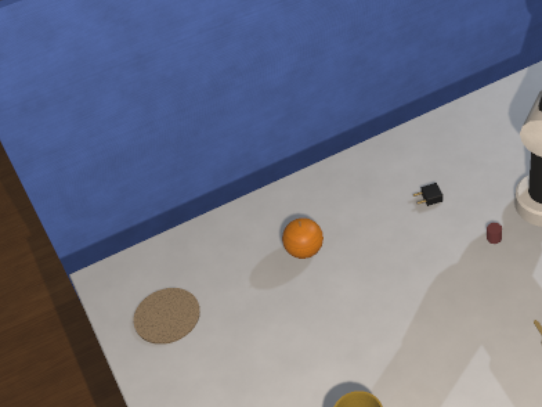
Please identify which of the surface at (140,334) and the surface at (372,126) is nearest the camera.
a. the surface at (372,126)
b. the surface at (140,334)
b. the surface at (140,334)

Can you tell how far the surface at (311,223) is from the camera?
a. 3.2 meters
b. 15.1 meters
c. 7.0 meters
d. 1.5 meters
d. 1.5 meters

Checking: how far is the surface at (498,226) from my camera right now?
a. 0.4 meters
b. 1.5 meters
c. 0.8 meters
b. 1.5 meters

If I'm looking through this camera, how far away is the surface at (184,312)?
a. 1.5 meters
b. 0.8 meters
c. 2.9 meters
d. 5.6 meters
a. 1.5 meters

How far into the scene is the coaster at (166,316), counting from the camera?
a. 1.5 meters
b. 2.9 meters
c. 0.8 meters
d. 5.8 meters
a. 1.5 meters

